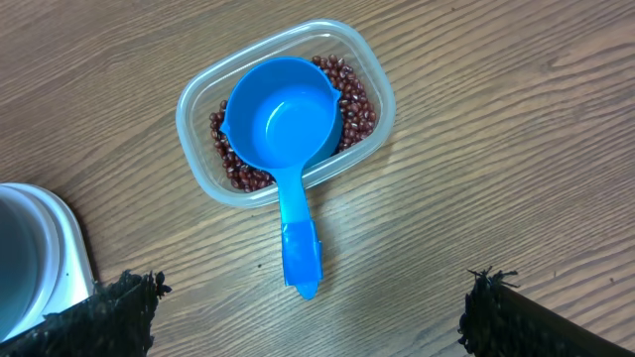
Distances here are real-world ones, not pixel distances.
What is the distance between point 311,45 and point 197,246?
20.7 centimetres

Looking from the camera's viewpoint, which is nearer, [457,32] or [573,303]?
[573,303]

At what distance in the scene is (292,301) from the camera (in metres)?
0.285

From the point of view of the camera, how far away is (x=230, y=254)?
29.7cm

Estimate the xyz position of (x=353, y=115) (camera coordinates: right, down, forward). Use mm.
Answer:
(32, -51, 266)

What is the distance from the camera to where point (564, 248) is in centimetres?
27.2

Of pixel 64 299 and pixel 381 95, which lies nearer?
pixel 381 95

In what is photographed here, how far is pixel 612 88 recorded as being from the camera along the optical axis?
29.2 cm

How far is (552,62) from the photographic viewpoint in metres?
0.301

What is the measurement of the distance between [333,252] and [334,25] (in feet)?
0.621

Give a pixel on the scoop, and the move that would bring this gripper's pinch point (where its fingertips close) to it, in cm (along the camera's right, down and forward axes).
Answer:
[283, 122], offset (-2.7, -8.2, 18.5)

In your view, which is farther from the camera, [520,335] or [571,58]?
[571,58]

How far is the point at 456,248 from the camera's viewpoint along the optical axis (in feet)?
0.919

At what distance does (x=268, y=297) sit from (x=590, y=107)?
339 millimetres

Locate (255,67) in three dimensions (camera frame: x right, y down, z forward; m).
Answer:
(-0.045, -0.083, 0.245)

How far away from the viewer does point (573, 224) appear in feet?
0.900

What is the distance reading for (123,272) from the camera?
0.995ft

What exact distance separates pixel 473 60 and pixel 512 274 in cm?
19.9
